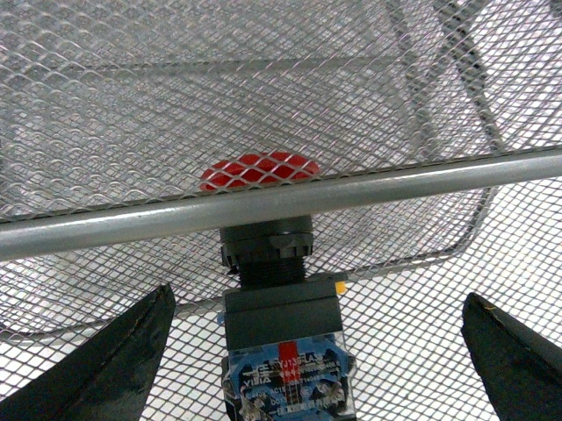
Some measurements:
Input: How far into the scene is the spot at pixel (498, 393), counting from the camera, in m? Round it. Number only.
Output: 0.08
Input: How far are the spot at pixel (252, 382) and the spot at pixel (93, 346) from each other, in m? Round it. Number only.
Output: 0.04
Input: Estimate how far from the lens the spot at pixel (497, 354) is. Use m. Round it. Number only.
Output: 0.08
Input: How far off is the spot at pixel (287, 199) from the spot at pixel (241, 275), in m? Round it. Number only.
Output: 0.02
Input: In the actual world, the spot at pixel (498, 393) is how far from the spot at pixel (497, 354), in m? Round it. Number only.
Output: 0.01
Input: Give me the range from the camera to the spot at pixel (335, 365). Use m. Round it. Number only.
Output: 0.09
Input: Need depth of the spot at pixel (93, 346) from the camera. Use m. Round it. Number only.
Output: 0.07
